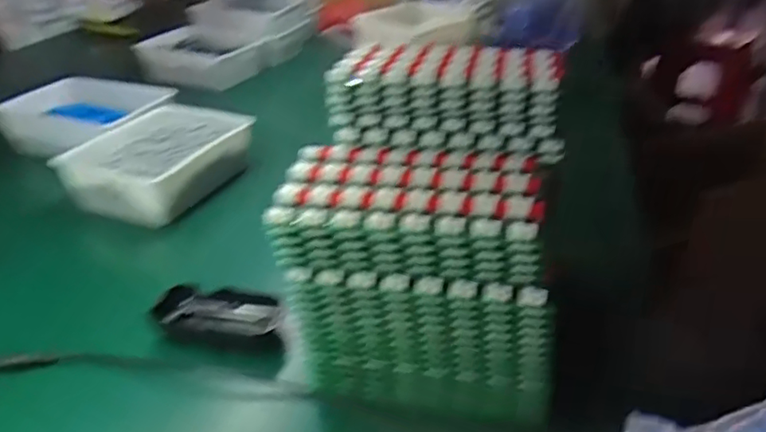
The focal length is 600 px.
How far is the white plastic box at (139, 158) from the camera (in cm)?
73.2
